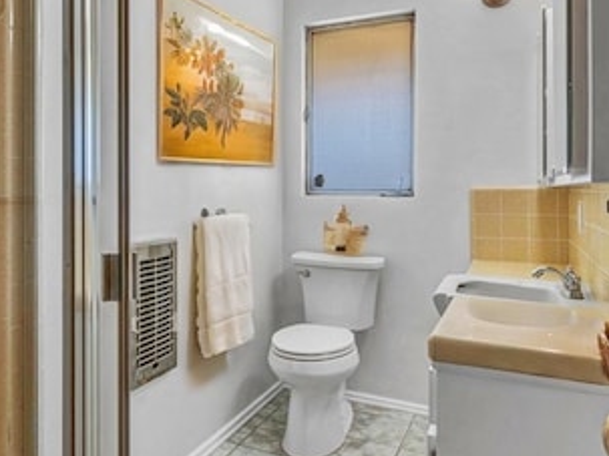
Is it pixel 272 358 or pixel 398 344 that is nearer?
pixel 272 358

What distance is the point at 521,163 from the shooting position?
2.83 m

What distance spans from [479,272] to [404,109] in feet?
3.13

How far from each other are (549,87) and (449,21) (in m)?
1.11

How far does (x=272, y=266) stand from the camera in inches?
120

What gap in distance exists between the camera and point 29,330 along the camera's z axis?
1240 millimetres

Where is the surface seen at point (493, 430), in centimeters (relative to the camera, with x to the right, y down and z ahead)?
(39, 43, 131)

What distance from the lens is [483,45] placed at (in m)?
2.82

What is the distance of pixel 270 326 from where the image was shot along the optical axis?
304cm

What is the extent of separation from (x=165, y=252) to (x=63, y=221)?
3.03 feet

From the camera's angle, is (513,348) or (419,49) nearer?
(513,348)

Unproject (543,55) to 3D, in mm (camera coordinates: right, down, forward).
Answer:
(924, -706, 2330)

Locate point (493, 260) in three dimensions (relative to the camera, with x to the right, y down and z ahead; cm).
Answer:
(87, 14, 286)

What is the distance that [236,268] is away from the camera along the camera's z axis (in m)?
2.43

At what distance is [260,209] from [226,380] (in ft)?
2.89

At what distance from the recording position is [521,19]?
2750mm

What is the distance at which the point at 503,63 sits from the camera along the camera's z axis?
2.80 m

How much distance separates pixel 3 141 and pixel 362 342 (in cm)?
230

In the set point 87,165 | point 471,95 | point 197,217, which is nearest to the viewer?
point 87,165

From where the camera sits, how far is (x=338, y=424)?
2547 mm

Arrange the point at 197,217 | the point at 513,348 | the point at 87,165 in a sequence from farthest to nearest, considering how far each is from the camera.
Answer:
1. the point at 197,217
2. the point at 513,348
3. the point at 87,165

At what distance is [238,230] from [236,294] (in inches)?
11.4

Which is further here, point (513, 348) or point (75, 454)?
point (513, 348)
